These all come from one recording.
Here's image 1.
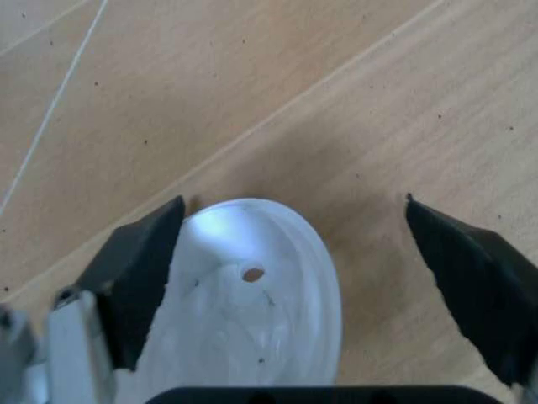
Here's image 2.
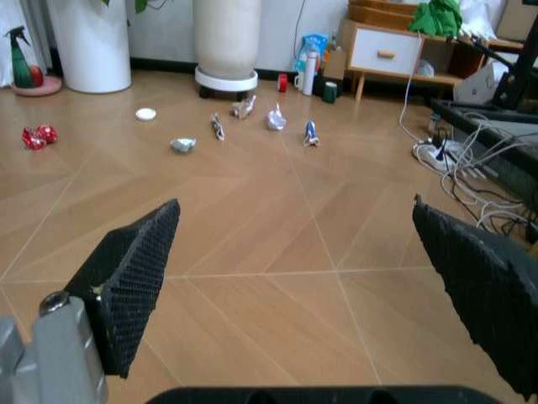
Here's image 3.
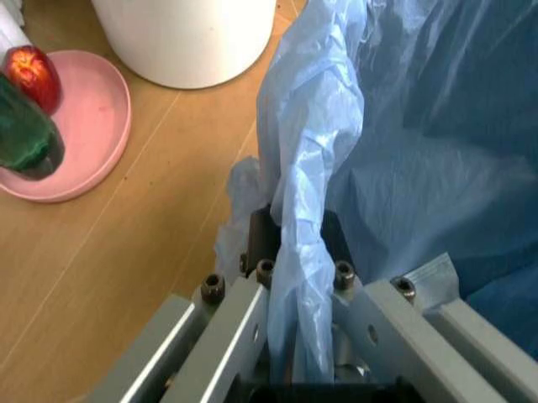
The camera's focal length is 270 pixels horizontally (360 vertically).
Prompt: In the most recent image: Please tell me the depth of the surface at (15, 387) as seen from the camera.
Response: About 13.2 in.

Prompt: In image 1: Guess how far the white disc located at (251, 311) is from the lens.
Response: About 5.0 in from the camera.

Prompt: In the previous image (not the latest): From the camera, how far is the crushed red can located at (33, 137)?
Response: 40.1 in or so.

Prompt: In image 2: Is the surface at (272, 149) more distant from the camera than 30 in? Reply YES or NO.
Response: YES

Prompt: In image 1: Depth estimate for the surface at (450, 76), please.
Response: Somewhere near 5.8 in.

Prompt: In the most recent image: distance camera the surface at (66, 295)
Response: The surface at (66, 295) sits about 14.7 in away.

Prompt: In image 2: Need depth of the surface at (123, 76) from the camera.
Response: Its depth is about 62.9 in.

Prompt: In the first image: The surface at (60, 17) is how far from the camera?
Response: Around 8.1 in.

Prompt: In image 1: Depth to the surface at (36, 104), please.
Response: That's 7.3 in.

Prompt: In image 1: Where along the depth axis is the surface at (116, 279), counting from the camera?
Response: Close to 2.9 in.

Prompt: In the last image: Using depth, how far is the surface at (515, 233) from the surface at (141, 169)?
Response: They're about 18.3 in apart.

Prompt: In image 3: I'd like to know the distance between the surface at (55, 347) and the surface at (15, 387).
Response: I'd say 2.0 in.

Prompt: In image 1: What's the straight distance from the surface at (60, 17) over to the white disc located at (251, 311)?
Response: I get 8.8 in.

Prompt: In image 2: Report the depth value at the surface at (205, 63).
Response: It's roughly 62.4 in from the lens.

